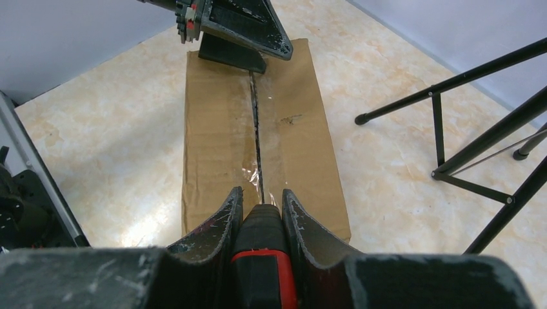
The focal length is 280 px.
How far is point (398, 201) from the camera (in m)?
0.441
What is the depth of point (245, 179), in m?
0.266
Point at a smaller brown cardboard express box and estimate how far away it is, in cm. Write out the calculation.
Location: (297, 151)
Edges: (185, 140), (331, 140)
Size in the image = 331 - 185 = 146 px
Physical size ≈ 14.9 cm
Depth = focal length · physical size / size in the image = 280 · 14.9 / 146 = 28.6 cm
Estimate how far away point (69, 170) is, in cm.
45.8
